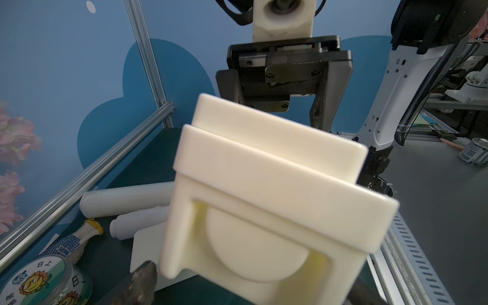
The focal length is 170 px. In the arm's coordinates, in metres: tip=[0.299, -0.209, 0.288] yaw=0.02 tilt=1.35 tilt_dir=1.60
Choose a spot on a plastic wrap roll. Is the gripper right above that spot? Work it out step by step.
Plastic wrap roll: pixel (119, 200)
Going straight down, the gripper lands at: (241, 262)
Error right in the picture ~ -0.298 m
Error up in the picture ~ 0.224 m
Picture right, in the arm's axes = (cos(yaw), sin(yaw)) = (cos(0.02), sin(0.02)) = (1.000, 0.020)
Picture up, in the arm's axes = (-sin(yaw), cos(yaw)) = (-0.020, 1.000)
Move = error right * picture right + error up * picture up = -0.298 * (1.000, 0.020) + 0.224 * (-0.020, 1.000) = (-0.302, 0.218) m
Target = tip + move = (0.299, -0.209) + (-0.302, 0.218) = (-0.003, 0.009) m
Distance to move = sqrt((-0.302)**2 + 0.218**2) = 0.372 m
Lined up (within 0.02 m)? 0.372 >= 0.02, so no
